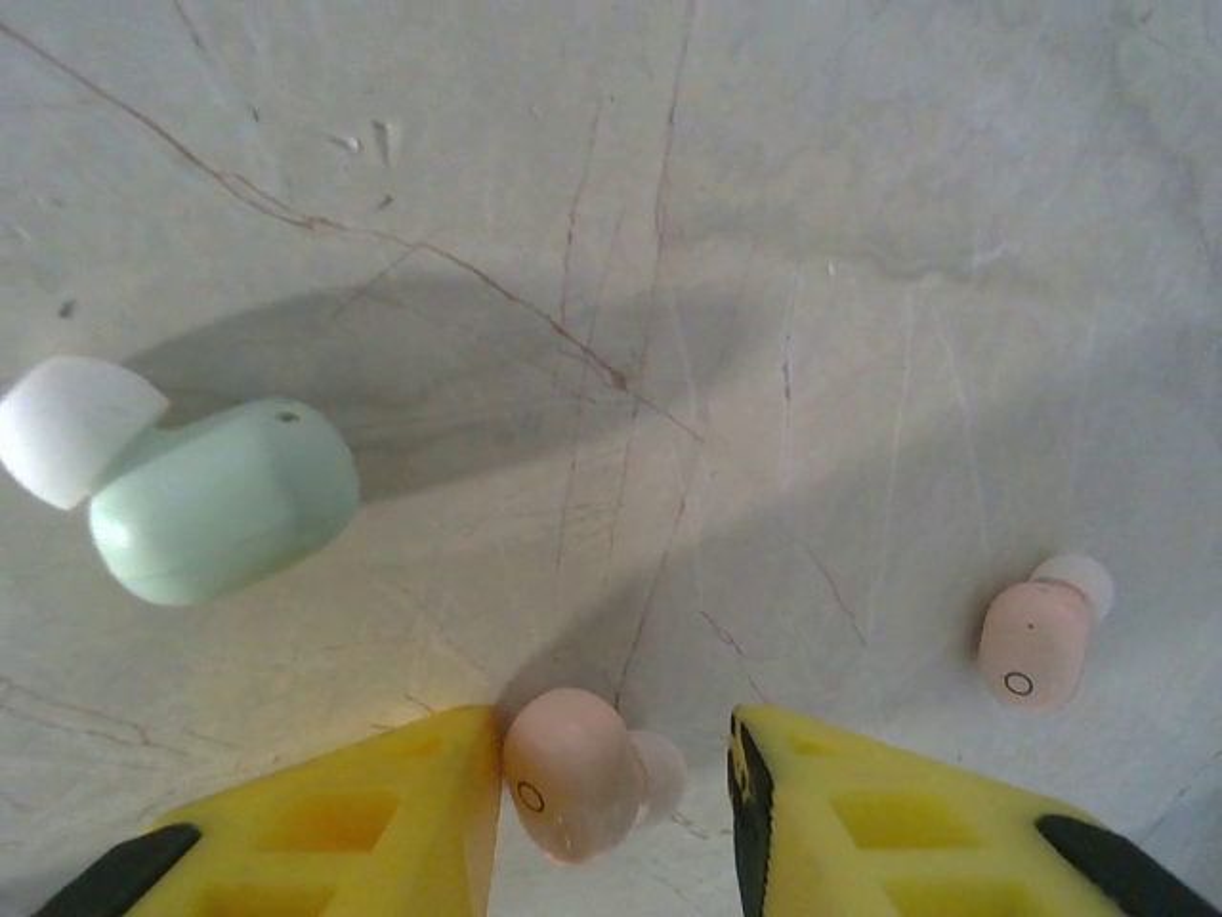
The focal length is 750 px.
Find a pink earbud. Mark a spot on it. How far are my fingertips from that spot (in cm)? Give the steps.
Where the fingertips would meet: at (614, 744), depth ~ 9.3 cm
Pink earbud: at (1041, 621), depth ~ 11.6 cm
Forward = object depth - fingertip depth = 11.6 - 9.3 = 2.3 cm
Right of the fingertips ~ 6.7 cm
Down from the fingertips ~ -1.0 cm
Straight-line distance = sqrt(forward**2 + right**2 + down**2) = sqrt(2.3**2 + 6.7**2 + (-1.0)**2) = 7.2 cm
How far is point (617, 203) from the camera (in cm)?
8.0
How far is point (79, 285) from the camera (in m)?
0.06
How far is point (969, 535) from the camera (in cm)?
11.9
